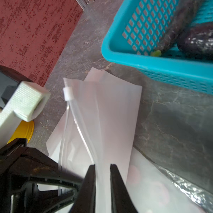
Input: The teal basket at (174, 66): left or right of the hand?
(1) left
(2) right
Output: 2
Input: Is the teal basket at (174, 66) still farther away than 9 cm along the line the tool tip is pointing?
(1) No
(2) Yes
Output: 1
